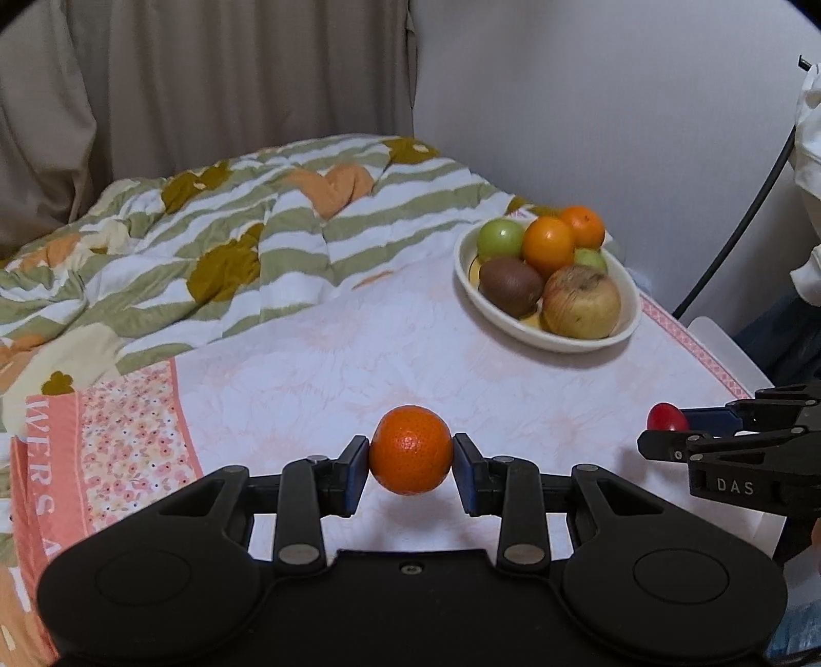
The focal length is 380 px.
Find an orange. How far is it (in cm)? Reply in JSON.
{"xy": [411, 448], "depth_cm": 13.8}
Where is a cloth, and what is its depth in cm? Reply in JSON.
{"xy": [275, 394], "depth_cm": 28.4}
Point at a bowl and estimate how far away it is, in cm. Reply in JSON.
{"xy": [526, 330], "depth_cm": 30.0}
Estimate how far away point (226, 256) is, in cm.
64.4
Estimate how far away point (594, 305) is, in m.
0.287
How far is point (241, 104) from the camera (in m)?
0.986
